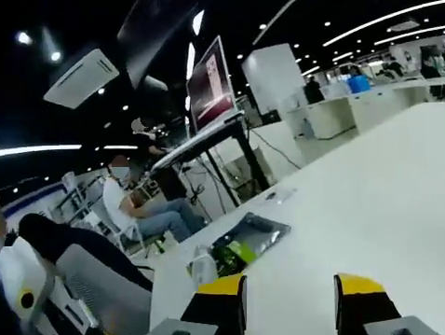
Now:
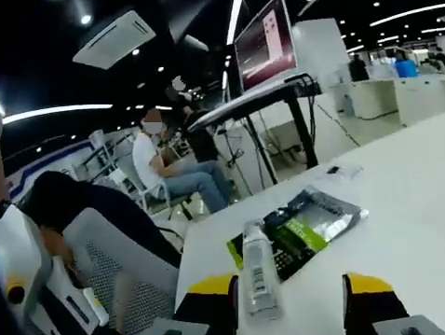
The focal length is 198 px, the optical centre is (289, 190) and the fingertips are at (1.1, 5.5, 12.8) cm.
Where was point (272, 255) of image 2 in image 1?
[216, 271]
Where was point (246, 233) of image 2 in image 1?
[196, 255]
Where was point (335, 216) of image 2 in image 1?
[266, 234]
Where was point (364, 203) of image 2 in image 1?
[293, 221]
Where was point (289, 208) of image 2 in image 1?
[232, 232]
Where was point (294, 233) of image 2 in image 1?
[233, 252]
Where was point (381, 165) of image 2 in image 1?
[313, 185]
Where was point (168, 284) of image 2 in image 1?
[143, 305]
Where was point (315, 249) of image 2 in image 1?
[247, 262]
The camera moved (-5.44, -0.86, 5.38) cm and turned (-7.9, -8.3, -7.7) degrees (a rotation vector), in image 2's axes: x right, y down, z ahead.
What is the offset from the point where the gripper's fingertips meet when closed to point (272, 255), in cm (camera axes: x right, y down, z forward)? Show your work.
Same point in image 1: (216, 271)
Lens distortion: too large to triangulate
Depth by eye ≈ 19.3 cm
Right of the camera ≈ -1.7 cm
Down from the camera ≈ 6.6 cm
Offset = (right, down, depth) - fingertips = (-1.7, 6.6, 19.3) - (1.1, 5.5, 12.8) = (-2.8, 1.1, 6.5) cm
Between the fingers? no
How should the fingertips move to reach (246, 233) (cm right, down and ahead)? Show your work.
Same point in image 1: (196, 255)
Lens distortion: too large to triangulate
Depth by eye ≈ 22.0 cm
Right of the camera ≈ -4.9 cm
Down from the camera ≈ 5.0 cm
Offset = (right, down, depth) - fingertips = (-4.9, 5.0, 22.0) - (1.1, 5.5, 12.8) = (-6.0, -0.5, 9.2) cm
Between the fingers? no
